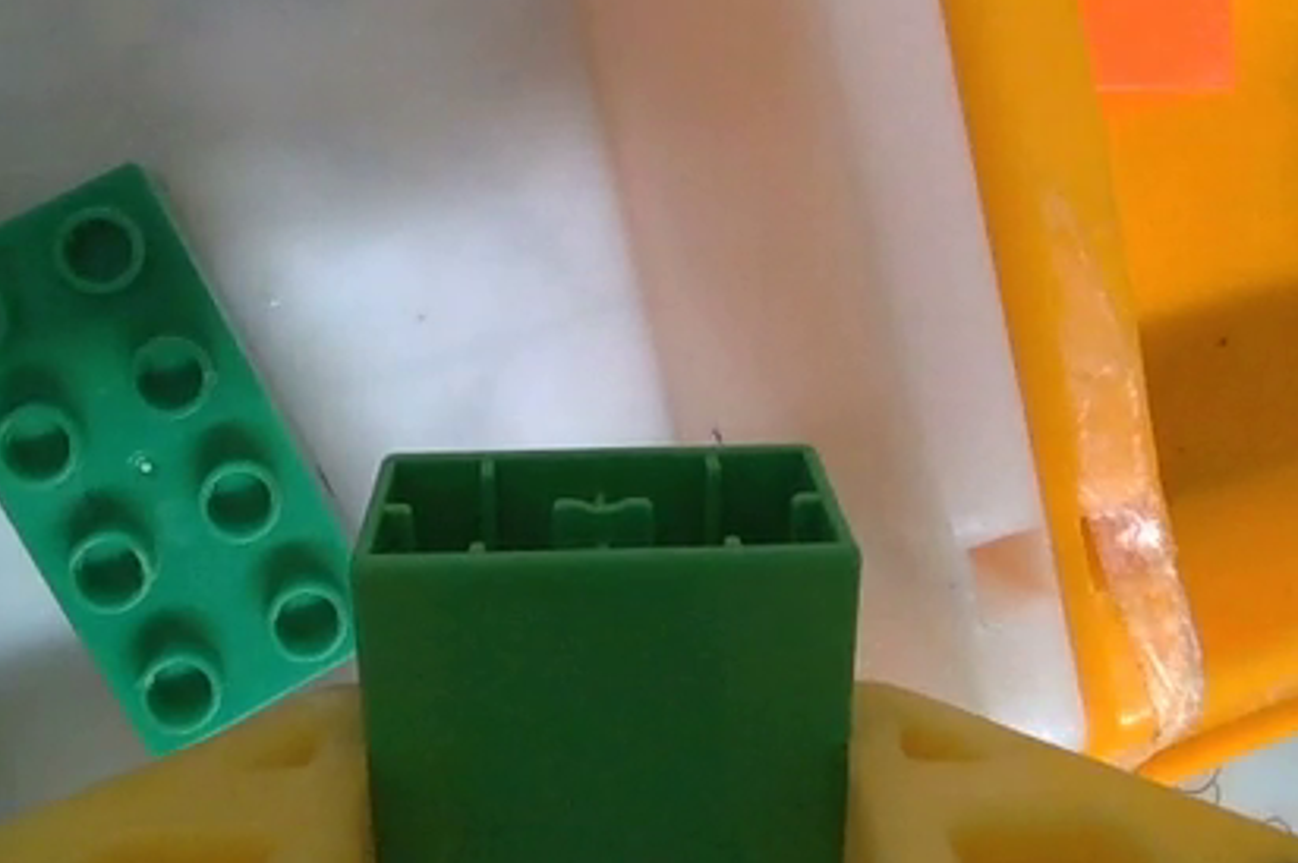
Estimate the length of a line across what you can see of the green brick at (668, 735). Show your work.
True size ≈ 3.1 cm
Endpoints: (368, 744), (850, 730)
Size in the image = √((850 - 368)² + (744 - 730)²) = 482 px
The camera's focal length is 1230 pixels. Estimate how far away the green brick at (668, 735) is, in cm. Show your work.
Depth = focal length · true size / size in the image = 1230 · 3.1 / 482 = 7.9 cm
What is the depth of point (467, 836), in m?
0.079
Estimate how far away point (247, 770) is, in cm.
7.7
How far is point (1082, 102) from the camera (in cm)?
10.0
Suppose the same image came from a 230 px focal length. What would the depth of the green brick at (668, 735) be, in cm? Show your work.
Depth = focal length · true size / size in the image = 230 · 3.1 / 482 = 1.5 cm
